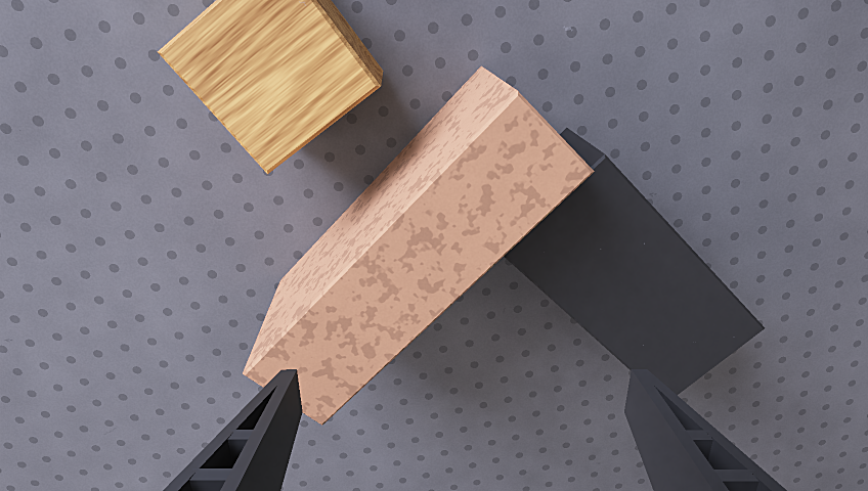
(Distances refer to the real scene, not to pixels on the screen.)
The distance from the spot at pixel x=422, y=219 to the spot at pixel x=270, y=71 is 60 mm.
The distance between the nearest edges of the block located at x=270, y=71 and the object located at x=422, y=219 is 25 mm.
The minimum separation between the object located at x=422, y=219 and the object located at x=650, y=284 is 8 mm.
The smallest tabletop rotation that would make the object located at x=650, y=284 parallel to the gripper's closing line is 44 degrees.
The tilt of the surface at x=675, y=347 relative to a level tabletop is 0 degrees.
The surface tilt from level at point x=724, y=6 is 0 degrees.
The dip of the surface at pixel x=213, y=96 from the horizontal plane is 0 degrees.
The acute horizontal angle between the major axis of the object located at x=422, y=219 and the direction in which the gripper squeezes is 46 degrees.
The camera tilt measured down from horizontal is 66 degrees.
